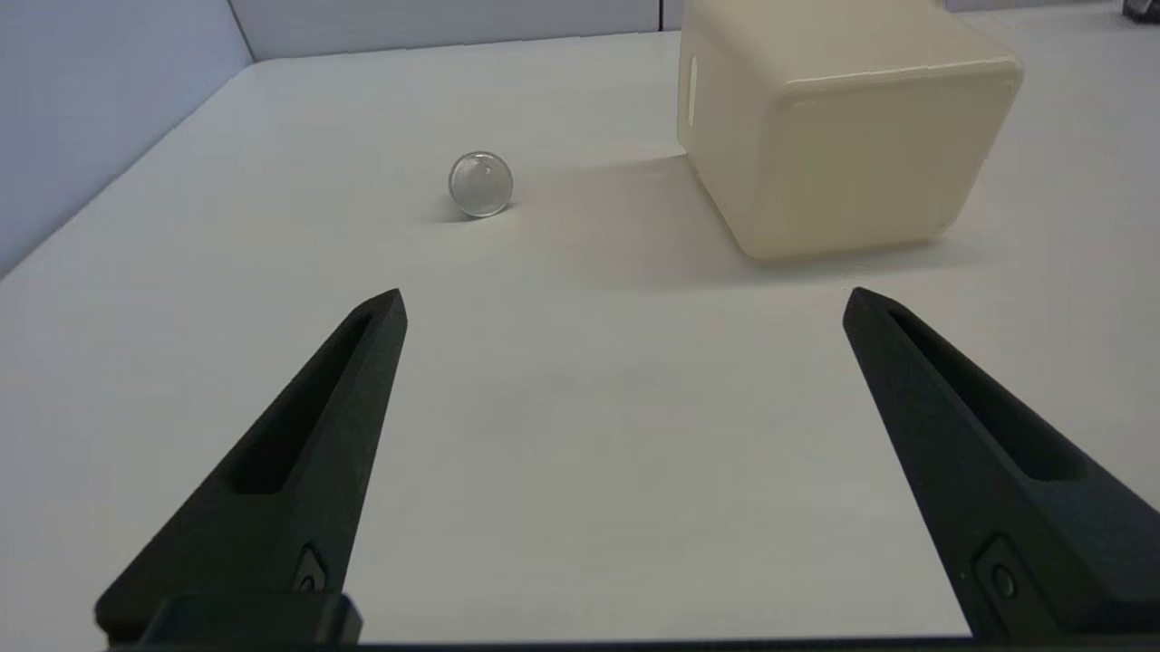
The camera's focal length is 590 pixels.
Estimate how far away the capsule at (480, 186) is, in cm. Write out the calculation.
Physical size ≈ 3.7 cm
Edges: (480, 151), (480, 218)
Apparent size = 218 − 151 = 67 px
Distance from the camera = focal length × physical size ÷ apparent size = 590 × 3.7 ÷ 67 = 32.6 cm
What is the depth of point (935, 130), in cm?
24.8
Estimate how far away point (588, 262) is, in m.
0.300
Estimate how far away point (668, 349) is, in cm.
25.0
